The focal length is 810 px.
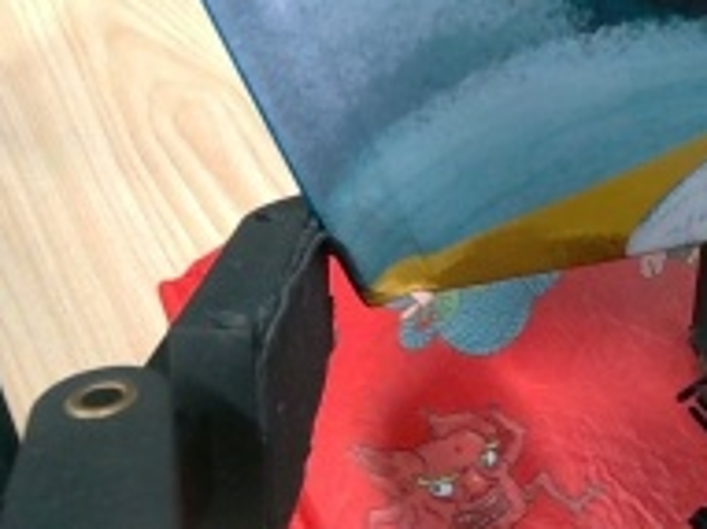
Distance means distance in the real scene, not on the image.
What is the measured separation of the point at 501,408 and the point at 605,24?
0.06m

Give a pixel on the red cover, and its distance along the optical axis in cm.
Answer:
(549,497), 10.5 cm

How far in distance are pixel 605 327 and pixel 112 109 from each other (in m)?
0.17

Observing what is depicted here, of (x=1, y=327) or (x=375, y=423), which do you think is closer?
(x=375, y=423)

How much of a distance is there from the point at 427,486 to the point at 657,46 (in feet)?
0.22

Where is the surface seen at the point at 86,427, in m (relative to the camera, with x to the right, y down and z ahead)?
(-0.021, 0.013, 0.068)

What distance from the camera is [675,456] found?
10.1cm

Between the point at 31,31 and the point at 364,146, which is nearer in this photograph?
the point at 364,146

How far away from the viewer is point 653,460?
10.2 cm

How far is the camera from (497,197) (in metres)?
0.09

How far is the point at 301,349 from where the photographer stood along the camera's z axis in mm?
83

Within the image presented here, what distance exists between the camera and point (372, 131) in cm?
8.9

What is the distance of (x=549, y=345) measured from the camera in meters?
0.12

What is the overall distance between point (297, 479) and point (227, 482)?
0.037 ft

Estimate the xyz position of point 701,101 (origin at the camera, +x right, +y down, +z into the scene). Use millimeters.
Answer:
(36, -17, 78)

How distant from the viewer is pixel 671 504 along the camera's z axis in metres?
0.10

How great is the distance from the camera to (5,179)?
23.5cm
